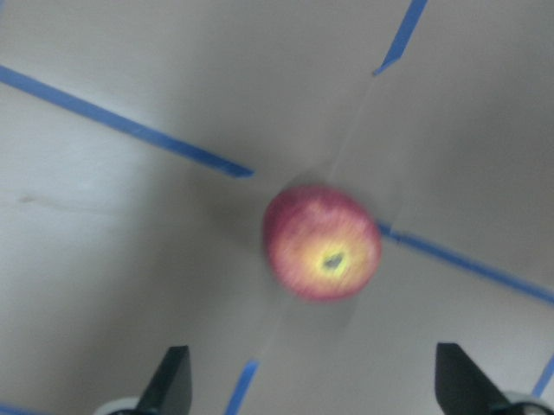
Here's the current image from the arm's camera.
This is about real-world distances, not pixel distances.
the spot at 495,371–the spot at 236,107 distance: 33.7 centimetres
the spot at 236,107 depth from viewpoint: 29.1 centimetres
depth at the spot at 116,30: 27.0 centimetres
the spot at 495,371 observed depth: 37.9 centimetres
